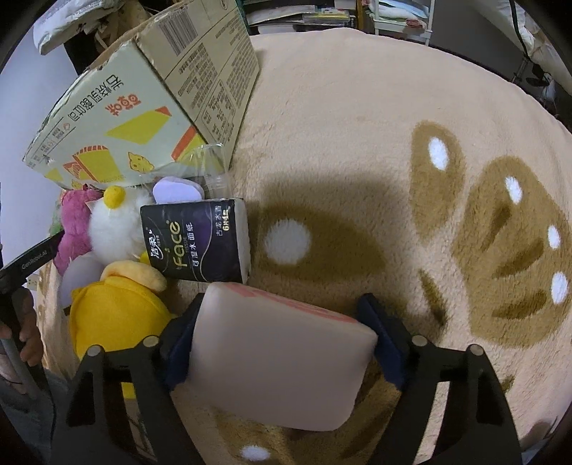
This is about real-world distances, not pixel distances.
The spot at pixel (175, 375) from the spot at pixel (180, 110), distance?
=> Approx. 12.0 cm
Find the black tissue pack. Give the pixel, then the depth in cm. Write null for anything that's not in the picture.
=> (197, 243), 11.1 cm
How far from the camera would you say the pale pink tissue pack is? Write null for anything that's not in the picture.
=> Approx. 7.4 cm
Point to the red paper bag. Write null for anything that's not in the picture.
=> null
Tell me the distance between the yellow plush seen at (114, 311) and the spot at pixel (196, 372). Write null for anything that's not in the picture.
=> Approx. 6.2 cm
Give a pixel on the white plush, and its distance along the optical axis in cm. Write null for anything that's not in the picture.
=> (111, 229), 10.7 cm
